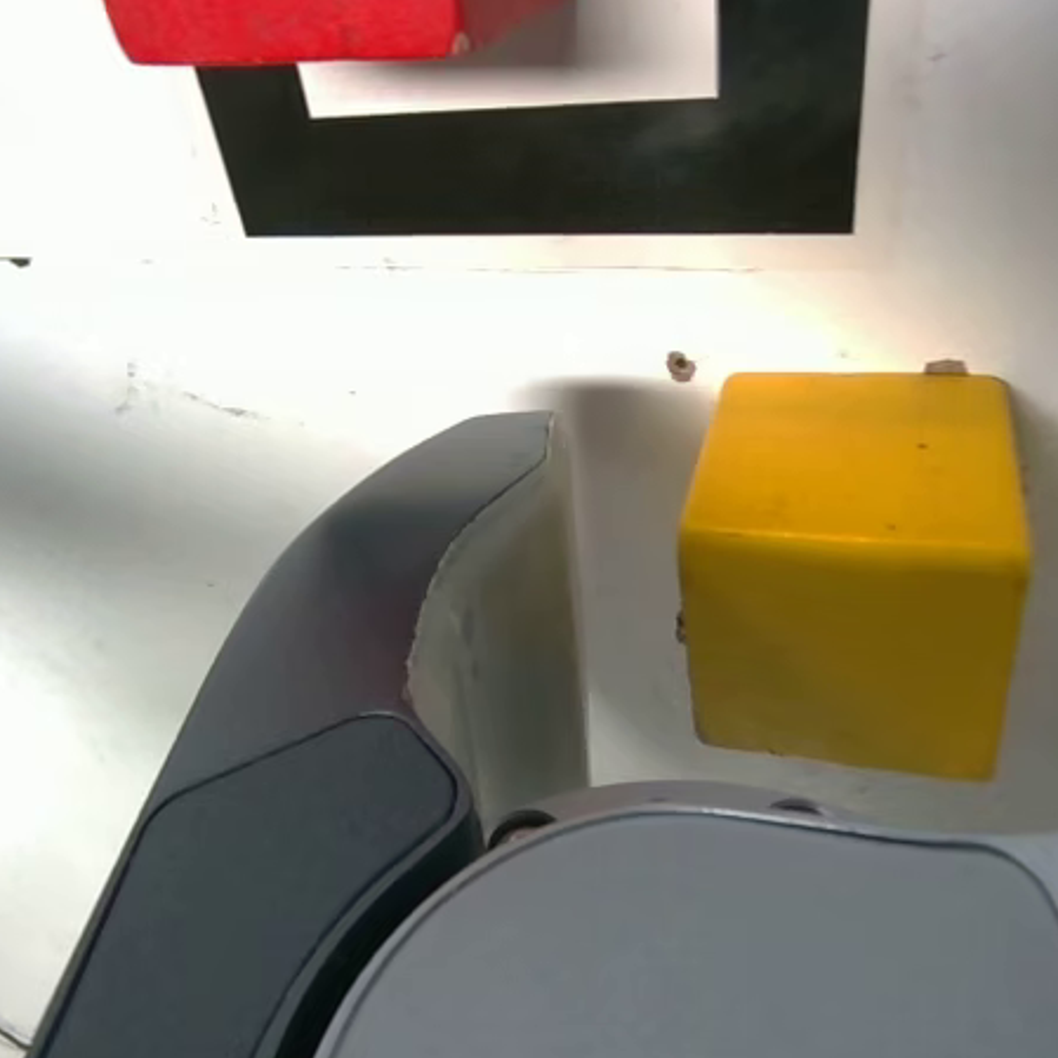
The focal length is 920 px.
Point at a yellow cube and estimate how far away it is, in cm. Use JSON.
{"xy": [854, 538], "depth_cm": 10.7}
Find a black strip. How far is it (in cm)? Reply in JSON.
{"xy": [755, 161], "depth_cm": 12.4}
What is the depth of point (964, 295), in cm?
12.6
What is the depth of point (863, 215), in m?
0.123
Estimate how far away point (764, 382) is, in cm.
13.8
